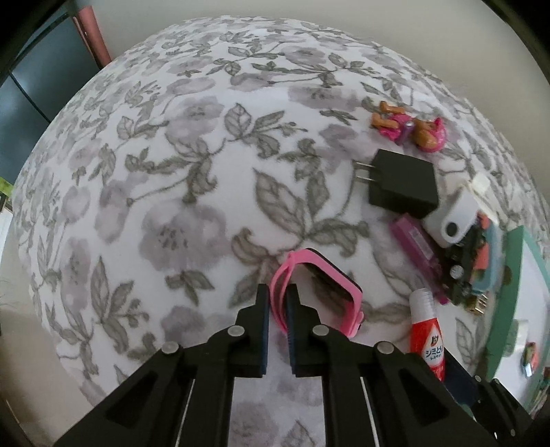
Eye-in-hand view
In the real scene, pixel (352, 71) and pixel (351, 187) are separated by 7.6in, point to point.
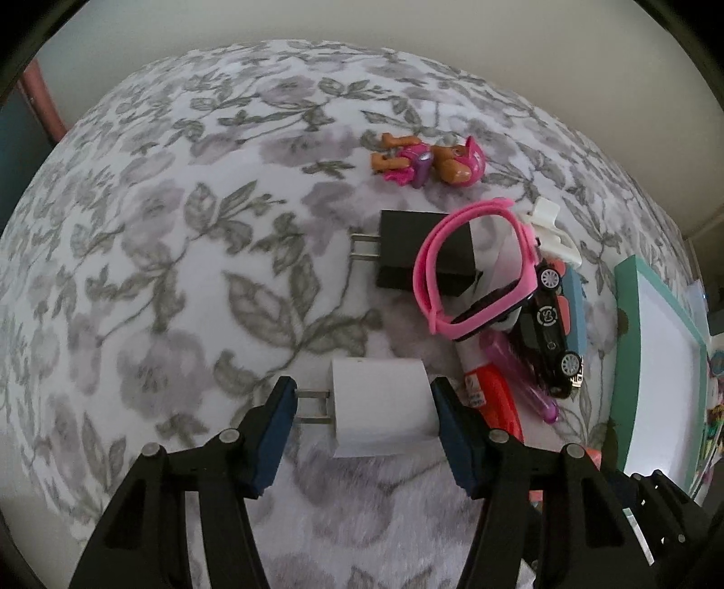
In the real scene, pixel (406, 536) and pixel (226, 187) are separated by 10.0in, point to point.
